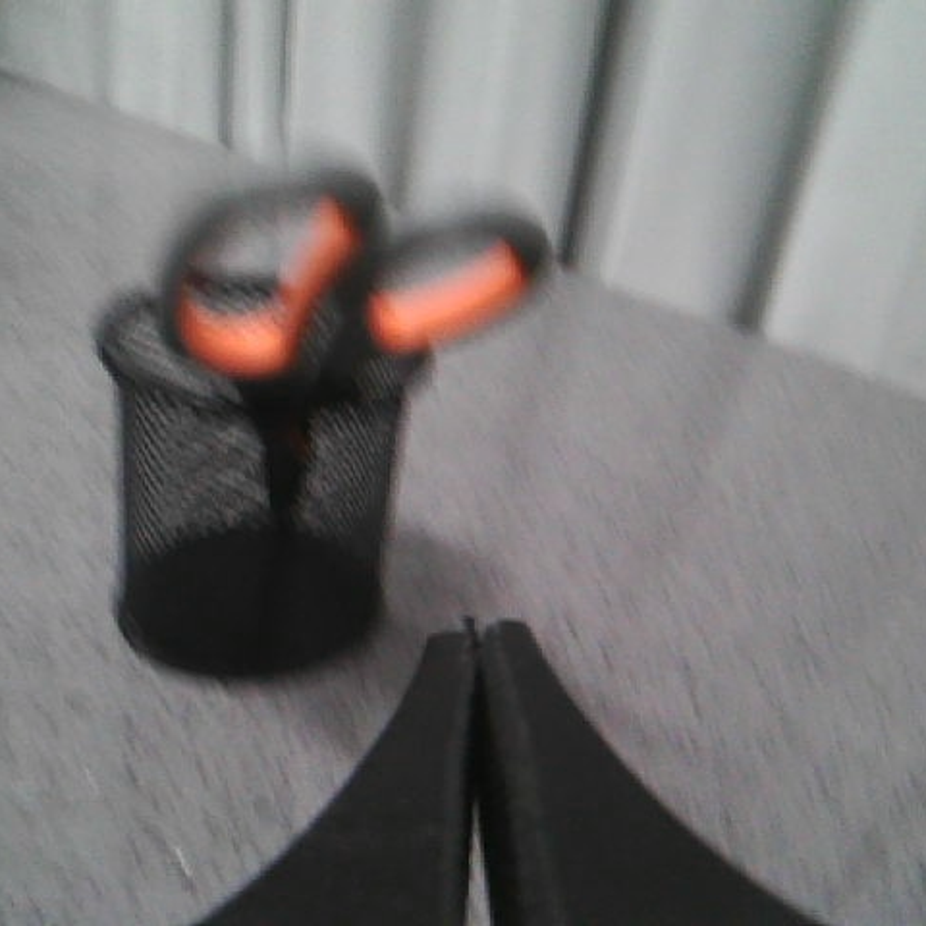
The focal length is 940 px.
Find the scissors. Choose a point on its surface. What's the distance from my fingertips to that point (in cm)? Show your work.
Where the fingertips would meet: at (487, 699), depth ≈ 11.7 cm
Scissors: at (240, 323), depth ≈ 20.8 cm
Ahead = object depth - fingertip depth = 20.8 - 11.7 = 9.1 cm
Right of the fingertips ≈ -5.4 cm
Down from the fingertips ≈ -5.8 cm
Straight-line distance = sqrt(ahead^2 + right^2 + down^2) = sqrt(9.1^2 + (-5.4)^2 + (-5.8)^2) = 12.1 cm
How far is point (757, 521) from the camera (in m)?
0.399
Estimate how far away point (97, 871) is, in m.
0.213
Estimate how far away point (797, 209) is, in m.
0.586
